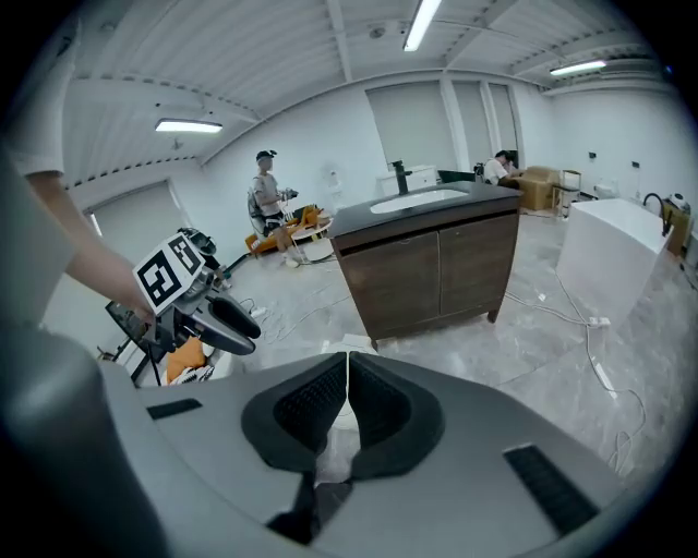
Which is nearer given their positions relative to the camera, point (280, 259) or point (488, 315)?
point (488, 315)

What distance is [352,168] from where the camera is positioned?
9.684ft

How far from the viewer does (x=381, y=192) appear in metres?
3.144

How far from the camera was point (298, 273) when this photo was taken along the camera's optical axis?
222.4cm

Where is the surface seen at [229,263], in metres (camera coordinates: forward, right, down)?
(3.682, -3.101, -0.272)

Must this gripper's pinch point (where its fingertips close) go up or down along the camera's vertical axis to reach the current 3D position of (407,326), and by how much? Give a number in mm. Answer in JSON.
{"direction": "down", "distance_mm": 222}

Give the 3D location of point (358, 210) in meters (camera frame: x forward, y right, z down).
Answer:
(0.778, 0.037, -0.308)

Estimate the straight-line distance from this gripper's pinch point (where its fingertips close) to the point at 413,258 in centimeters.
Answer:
56.8

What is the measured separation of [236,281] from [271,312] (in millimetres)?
1804

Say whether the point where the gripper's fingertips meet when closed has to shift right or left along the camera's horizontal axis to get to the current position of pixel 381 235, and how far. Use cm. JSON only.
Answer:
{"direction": "right", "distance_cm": 11.2}

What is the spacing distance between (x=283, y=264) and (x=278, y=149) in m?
2.460

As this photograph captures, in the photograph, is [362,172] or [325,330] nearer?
[325,330]

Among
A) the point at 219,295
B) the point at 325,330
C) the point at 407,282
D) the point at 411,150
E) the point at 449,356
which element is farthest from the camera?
the point at 411,150

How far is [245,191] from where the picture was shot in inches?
129.13

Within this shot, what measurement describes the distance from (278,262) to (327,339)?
2181mm

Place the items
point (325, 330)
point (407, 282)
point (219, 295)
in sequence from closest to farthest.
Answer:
1. point (219, 295)
2. point (407, 282)
3. point (325, 330)

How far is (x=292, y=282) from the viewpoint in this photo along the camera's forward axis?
79.49 inches

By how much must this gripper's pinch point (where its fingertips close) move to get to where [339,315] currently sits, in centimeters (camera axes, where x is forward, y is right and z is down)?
(119.9, -8.1, 28.4)

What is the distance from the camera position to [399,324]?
2.647 ft

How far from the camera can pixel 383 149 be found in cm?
277.7

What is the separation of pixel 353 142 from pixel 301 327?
10.921 feet

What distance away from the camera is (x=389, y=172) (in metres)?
2.832

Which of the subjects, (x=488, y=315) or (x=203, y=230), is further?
(x=203, y=230)

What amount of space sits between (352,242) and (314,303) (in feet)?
3.604

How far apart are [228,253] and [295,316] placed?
3.573 metres

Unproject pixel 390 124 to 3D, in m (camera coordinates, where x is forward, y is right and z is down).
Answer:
(2.522, 0.786, -2.908)

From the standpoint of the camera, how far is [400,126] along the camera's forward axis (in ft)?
8.296
